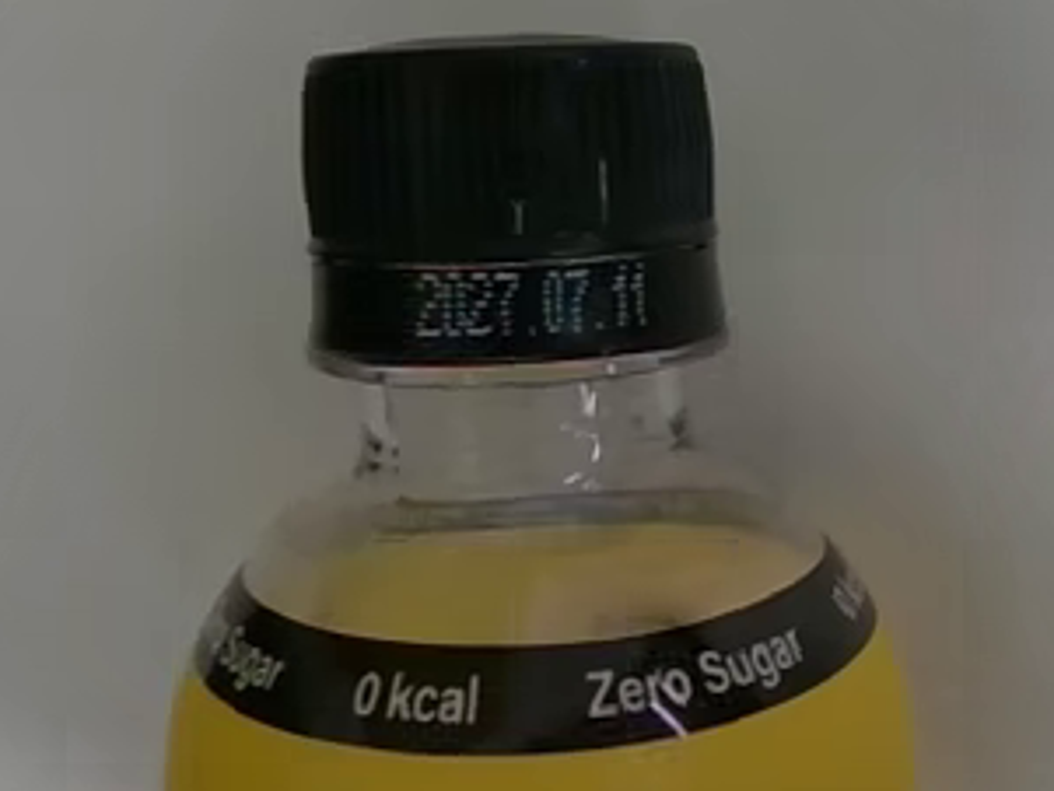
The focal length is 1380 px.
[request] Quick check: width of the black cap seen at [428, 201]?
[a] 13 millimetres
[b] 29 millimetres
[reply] b
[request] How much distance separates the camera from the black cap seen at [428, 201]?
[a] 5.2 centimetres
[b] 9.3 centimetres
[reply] b
